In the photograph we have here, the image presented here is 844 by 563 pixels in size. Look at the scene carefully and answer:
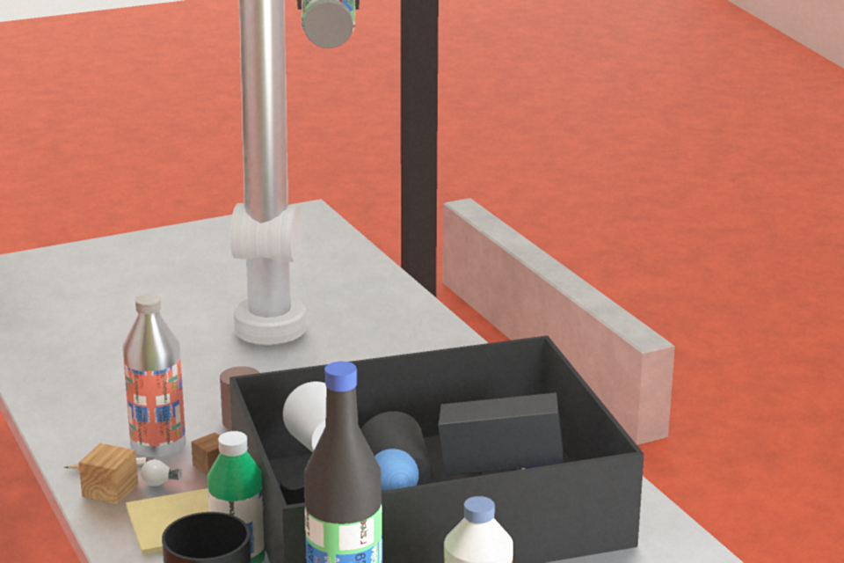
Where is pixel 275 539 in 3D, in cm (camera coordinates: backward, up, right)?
(-175.9, -27.4, -15.5)

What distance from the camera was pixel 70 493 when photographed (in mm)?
1944

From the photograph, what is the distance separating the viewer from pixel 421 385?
2.03 m

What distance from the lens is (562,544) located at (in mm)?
1815

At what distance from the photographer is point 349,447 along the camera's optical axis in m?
1.60

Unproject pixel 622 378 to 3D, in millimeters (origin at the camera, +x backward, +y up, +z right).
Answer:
(-3288, -193, 397)

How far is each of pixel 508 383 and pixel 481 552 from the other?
45.1cm

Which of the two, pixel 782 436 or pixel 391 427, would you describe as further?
pixel 782 436

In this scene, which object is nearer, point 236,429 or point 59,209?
point 236,429

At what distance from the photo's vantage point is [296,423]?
1.83m

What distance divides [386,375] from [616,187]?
104.32 inches

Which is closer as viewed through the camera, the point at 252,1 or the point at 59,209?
the point at 252,1

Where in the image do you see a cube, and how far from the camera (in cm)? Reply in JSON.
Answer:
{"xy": [108, 473], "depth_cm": 190.8}

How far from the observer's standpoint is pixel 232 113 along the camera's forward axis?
202.14 inches

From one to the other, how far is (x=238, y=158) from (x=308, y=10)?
87.85 inches

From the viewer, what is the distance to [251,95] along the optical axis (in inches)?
85.85

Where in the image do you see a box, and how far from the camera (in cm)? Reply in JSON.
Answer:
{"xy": [500, 434], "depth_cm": 185.7}

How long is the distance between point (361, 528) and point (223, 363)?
671mm

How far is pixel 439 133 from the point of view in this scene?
16.307ft
